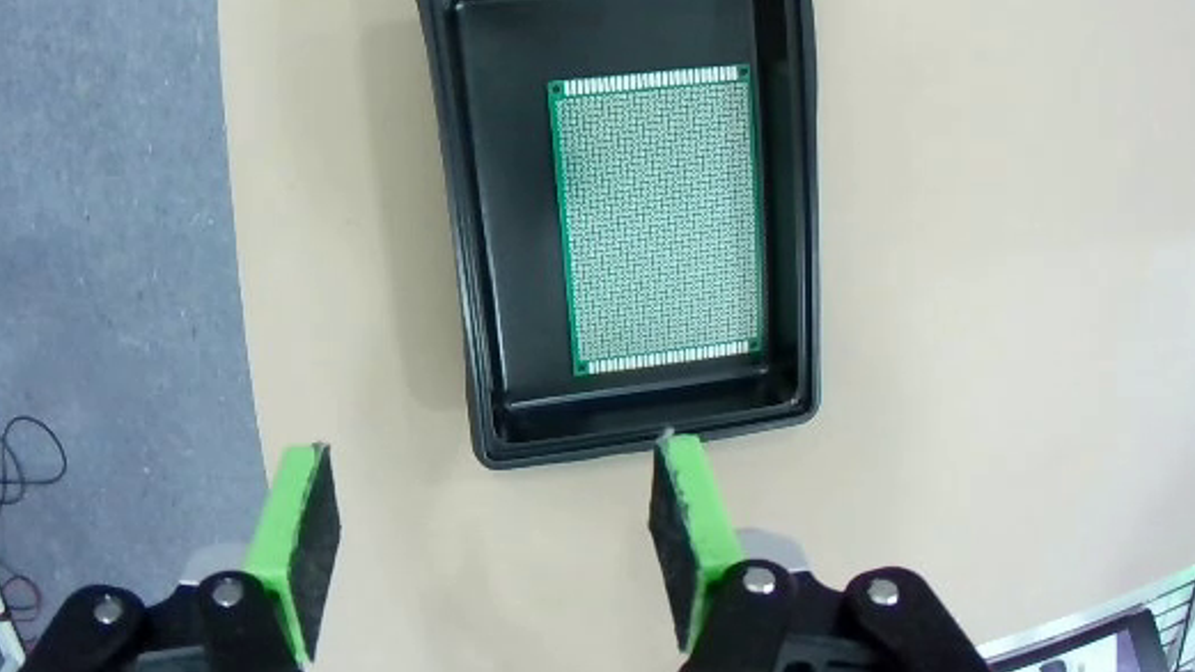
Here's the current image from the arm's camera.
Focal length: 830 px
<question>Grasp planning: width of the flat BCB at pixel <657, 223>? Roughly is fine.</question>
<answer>Best guess: 8 cm.</answer>
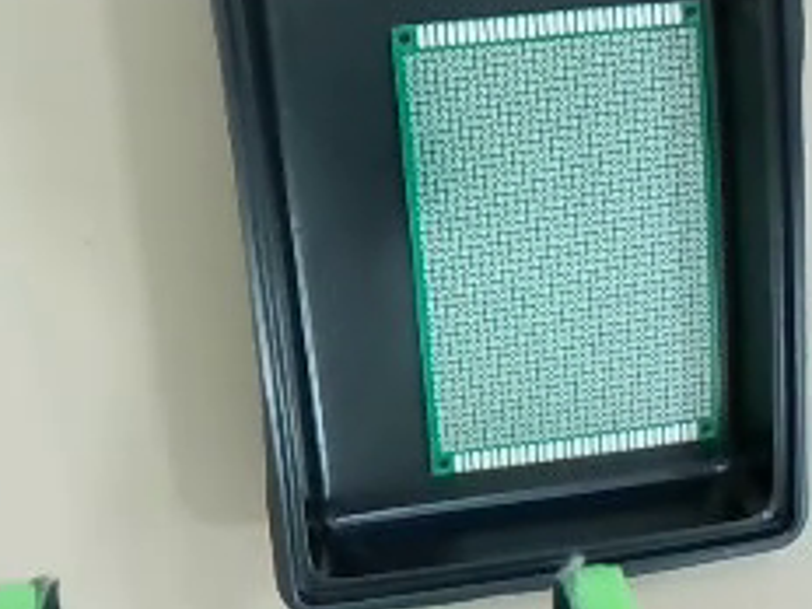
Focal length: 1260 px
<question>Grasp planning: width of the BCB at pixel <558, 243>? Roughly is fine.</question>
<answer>Best guess: 8 cm.</answer>
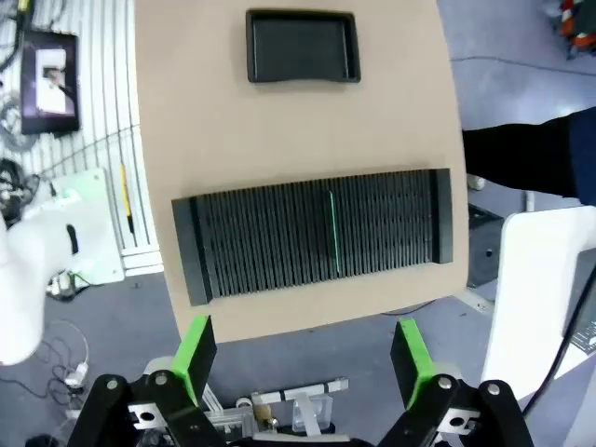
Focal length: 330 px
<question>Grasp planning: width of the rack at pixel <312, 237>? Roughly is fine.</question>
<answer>Best guess: 18 cm.</answer>
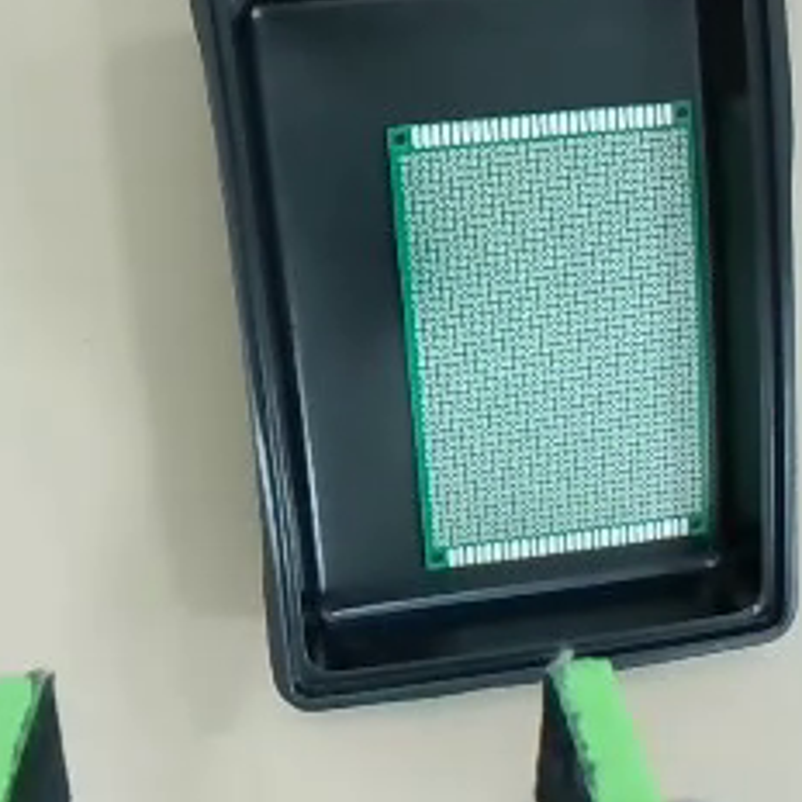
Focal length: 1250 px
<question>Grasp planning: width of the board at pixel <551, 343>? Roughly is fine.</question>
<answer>Best guess: 8 cm.</answer>
